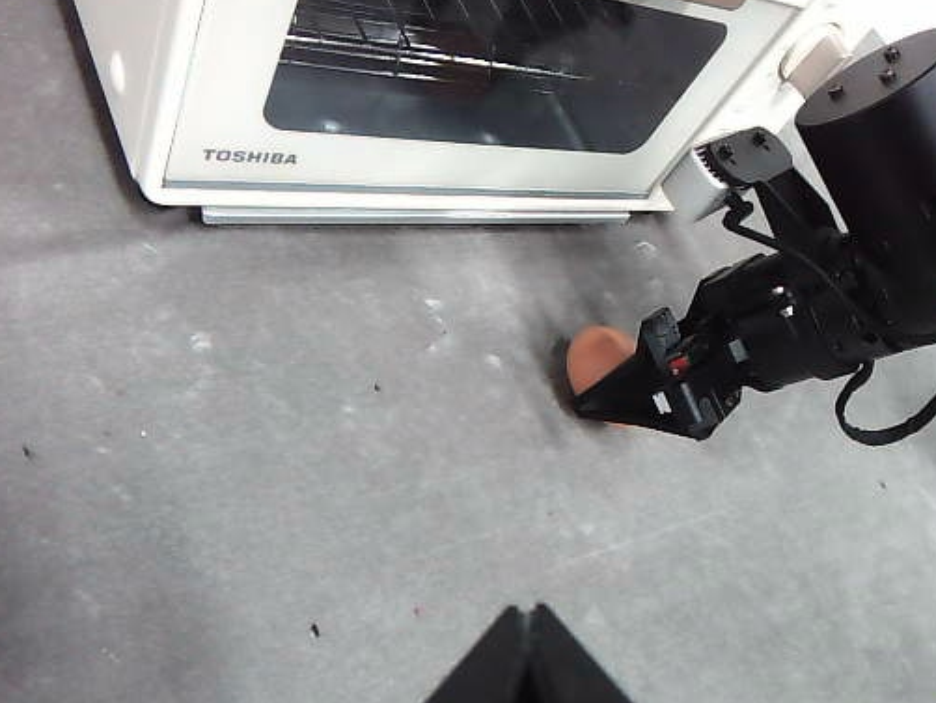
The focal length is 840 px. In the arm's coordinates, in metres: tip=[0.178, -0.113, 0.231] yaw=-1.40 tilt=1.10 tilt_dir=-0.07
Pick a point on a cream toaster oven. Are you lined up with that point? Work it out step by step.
Cream toaster oven: at (276, 97)
Spot straight below the gripper: below the image
Error right in the image ≈ -0.064 m
Error up in the image ≈ 0.266 m
Image right, in the arm's axes = (cos(yaw), sin(yaw)) = (cos(-1.40), sin(-1.40)) = (0.170, -0.985)
Image up, in the arm's axes = (-sin(yaw), cos(yaw)) = (0.985, 0.170)
Move = error right × image right + error up × image up = -0.064 × (0.170, -0.985) + 0.266 × (0.985, 0.170) = (0.251, 0.108) m
New position = tip + move = (0.178, -0.113) + (0.251, 0.108) = (0.429, -0.005) m
Distance to move = √(0.251² + 0.108²) = 0.273 m
Lined up (within 0.02 m)? 0.273 ≥ 0.02, so no
